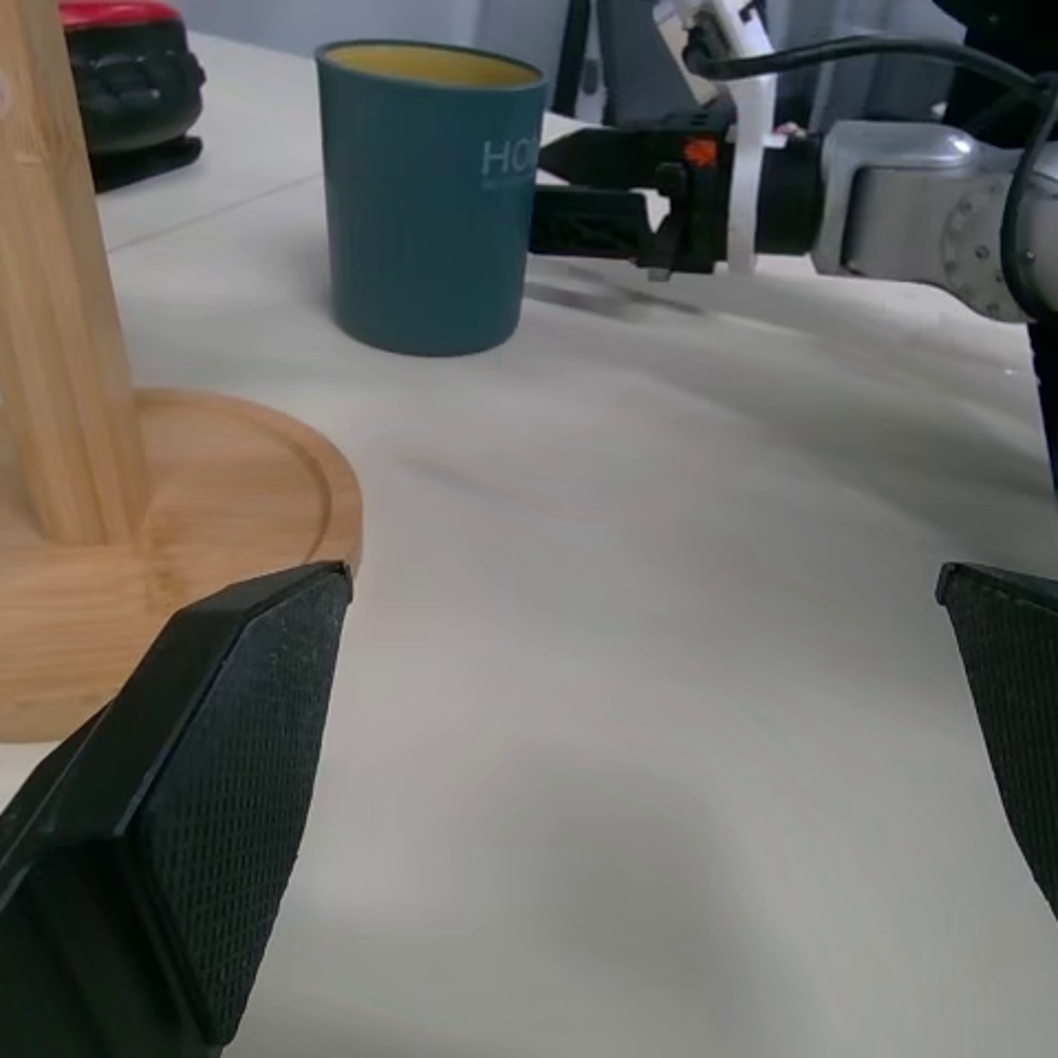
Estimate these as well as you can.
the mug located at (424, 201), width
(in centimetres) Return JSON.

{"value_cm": 7.3}

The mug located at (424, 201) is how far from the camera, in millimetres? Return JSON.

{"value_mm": 295}

